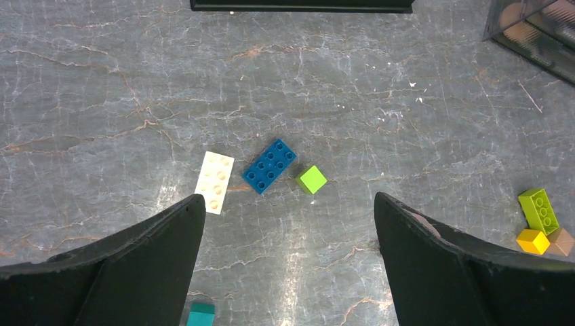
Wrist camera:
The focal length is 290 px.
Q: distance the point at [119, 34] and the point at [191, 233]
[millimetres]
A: The distance is about 302 mm.
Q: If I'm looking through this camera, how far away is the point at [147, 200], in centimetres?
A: Somewhere near 31.5 cm.
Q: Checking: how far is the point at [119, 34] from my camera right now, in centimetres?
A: It's about 32.4 cm away.
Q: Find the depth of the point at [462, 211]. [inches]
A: It's roughly 16.7 in from the lens.
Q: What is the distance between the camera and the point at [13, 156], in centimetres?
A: Close to 28.7 cm.
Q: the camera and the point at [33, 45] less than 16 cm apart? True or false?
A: False.
